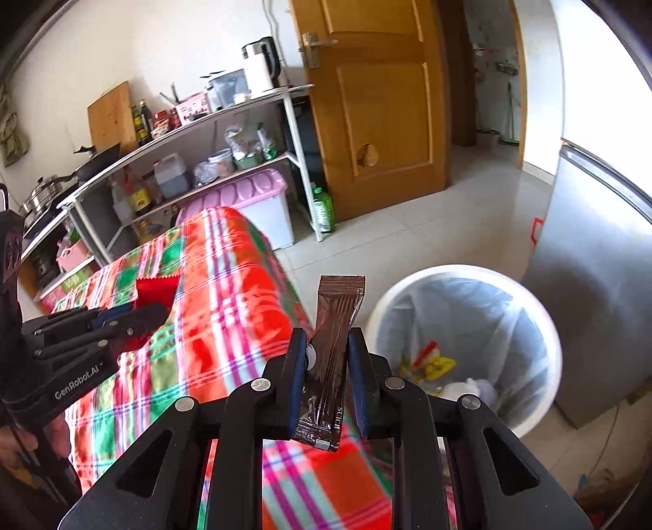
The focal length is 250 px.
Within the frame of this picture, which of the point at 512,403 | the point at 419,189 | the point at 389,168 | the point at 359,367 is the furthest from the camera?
the point at 419,189

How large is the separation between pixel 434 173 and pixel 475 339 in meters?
1.29

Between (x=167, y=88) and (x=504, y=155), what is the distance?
2.95 meters

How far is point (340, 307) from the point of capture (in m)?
0.13

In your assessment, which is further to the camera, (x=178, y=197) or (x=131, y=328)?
(x=178, y=197)

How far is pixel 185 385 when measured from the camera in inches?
7.79

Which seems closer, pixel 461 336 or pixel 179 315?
pixel 179 315

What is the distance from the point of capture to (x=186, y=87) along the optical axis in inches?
30.78

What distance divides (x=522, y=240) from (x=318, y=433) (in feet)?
4.56

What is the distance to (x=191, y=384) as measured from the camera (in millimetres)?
199

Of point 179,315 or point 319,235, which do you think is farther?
point 319,235

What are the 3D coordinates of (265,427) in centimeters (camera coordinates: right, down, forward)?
(-1.8, 4.7, 6.5)

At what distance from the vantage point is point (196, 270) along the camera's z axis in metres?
0.33

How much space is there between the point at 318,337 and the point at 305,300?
0.86 m

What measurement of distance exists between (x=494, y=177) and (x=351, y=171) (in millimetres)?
1279

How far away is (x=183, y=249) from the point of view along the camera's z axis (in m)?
0.39

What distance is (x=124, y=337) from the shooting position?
0.12m

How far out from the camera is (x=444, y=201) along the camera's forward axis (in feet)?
4.37

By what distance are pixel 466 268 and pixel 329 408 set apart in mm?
294

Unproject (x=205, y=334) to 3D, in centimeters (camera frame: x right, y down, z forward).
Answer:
(-12.6, 6.5, 24.1)

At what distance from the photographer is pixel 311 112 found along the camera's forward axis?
98.3 cm

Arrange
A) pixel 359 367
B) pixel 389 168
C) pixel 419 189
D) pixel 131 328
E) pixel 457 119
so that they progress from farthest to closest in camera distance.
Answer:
pixel 457 119, pixel 419 189, pixel 389 168, pixel 131 328, pixel 359 367

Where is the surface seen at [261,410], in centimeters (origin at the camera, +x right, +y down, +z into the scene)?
(-2.0, 4.4, 7.0)
